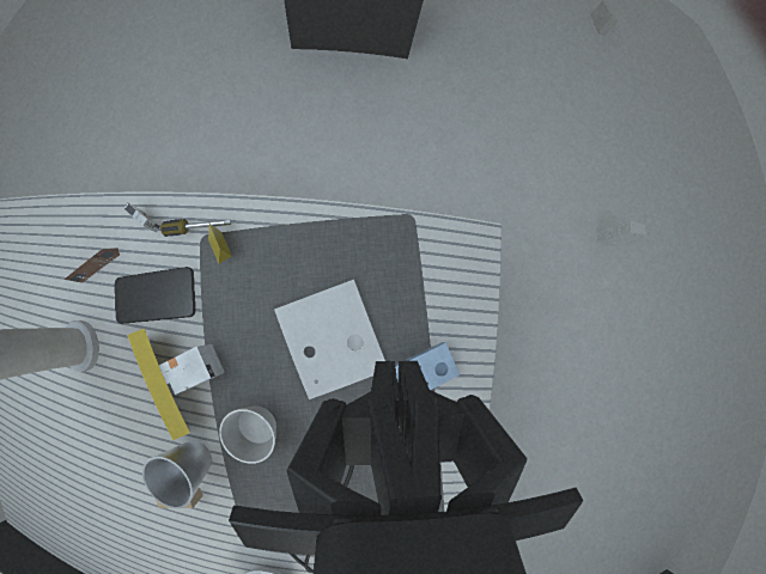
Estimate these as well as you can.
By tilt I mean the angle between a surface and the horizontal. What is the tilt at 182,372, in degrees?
about 0 degrees
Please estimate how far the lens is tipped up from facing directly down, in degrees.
about 9 degrees
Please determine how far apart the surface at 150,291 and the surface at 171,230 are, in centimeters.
about 10.3 centimeters
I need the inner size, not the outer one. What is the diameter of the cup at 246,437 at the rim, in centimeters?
about 7.3 centimeters
